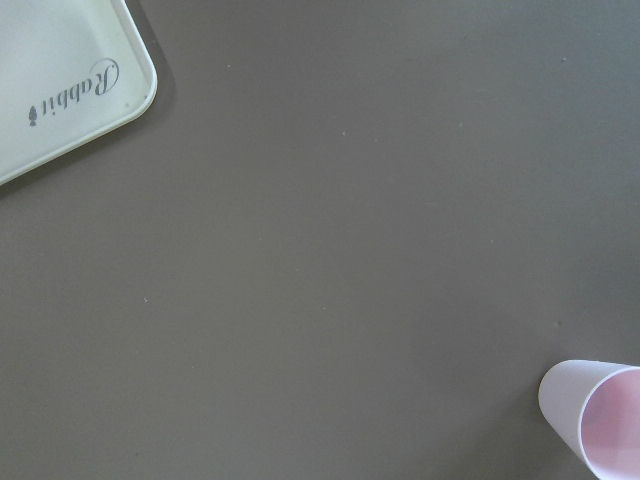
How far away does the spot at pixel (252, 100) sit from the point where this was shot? ~15.1in
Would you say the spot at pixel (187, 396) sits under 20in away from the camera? yes
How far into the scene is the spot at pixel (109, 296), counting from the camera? ~14.8in
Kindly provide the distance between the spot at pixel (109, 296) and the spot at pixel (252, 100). ~7.8in
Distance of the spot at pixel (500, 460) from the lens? ~14.2in
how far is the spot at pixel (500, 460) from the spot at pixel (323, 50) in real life ~14.0in
